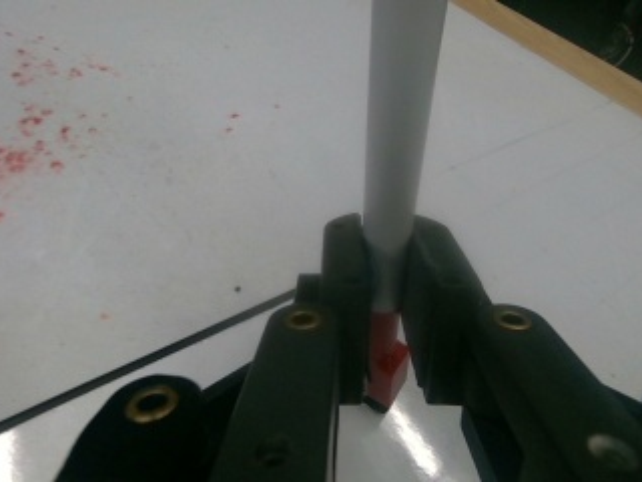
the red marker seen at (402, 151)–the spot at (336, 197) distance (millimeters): 118
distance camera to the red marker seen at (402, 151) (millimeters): 77
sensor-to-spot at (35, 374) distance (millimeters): 135
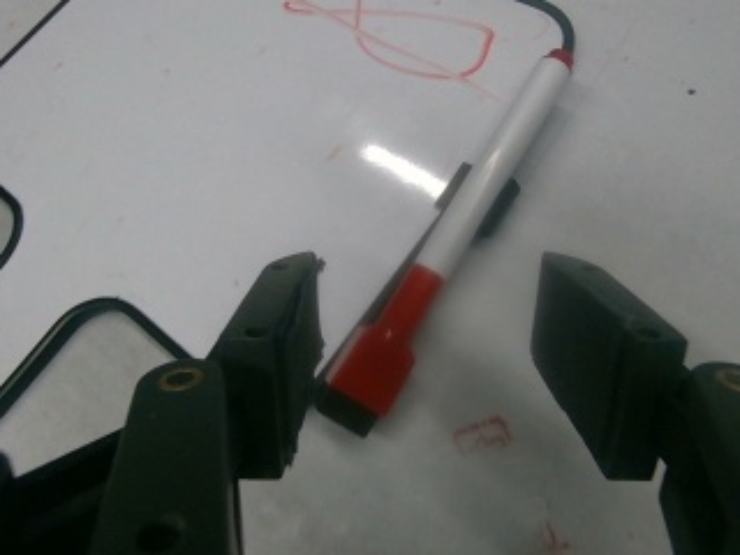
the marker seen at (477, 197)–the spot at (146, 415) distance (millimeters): 101
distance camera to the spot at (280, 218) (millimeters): 160
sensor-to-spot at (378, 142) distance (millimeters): 162
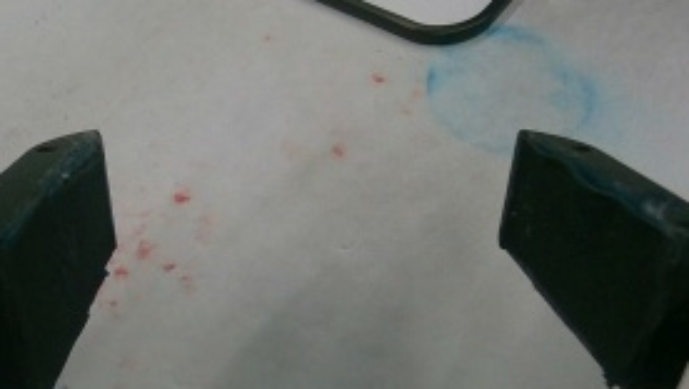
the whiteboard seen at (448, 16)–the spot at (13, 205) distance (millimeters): 142
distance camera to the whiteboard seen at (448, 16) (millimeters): 175
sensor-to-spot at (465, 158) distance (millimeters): 150
